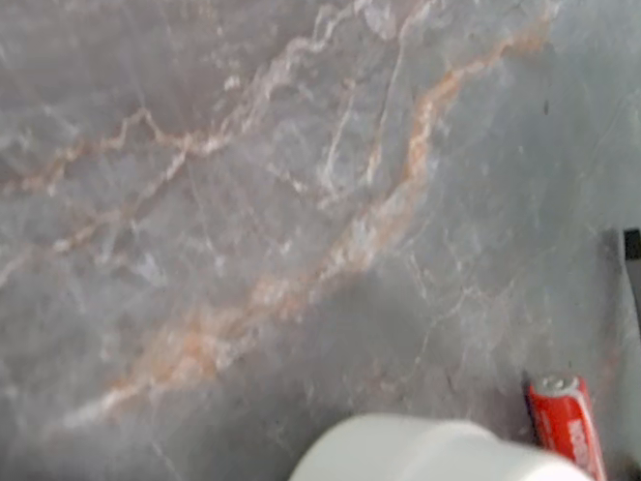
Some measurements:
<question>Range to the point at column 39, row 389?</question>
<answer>The camera is 8.4 centimeters from the point at column 39, row 389.</answer>
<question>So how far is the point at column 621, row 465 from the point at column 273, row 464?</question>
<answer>They're about 15.6 centimeters apart.</answer>
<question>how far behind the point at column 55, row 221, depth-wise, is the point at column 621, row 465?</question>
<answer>Looks like 14.2 centimeters.</answer>
